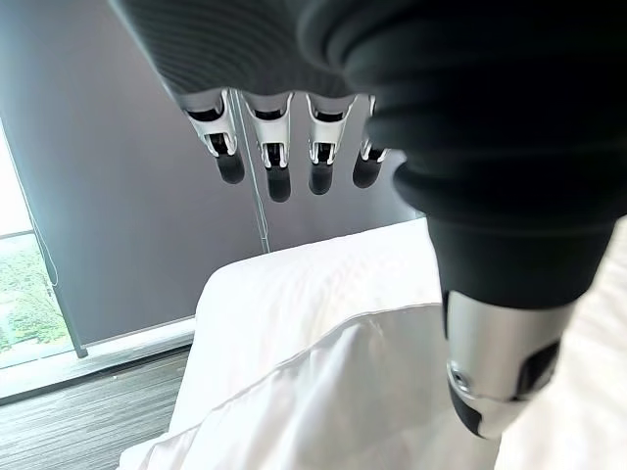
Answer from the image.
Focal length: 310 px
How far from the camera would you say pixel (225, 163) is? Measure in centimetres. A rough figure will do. It's roughly 16 cm from the lens.
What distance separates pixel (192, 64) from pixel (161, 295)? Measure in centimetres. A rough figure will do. That's roughly 162 cm.
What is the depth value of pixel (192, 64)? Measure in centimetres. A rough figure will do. Depth: 7 cm.
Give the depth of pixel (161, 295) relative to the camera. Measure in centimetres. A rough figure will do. 149 cm from the camera.
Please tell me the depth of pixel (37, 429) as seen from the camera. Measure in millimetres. The depth is 1147 mm.
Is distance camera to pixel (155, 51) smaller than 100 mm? Yes.
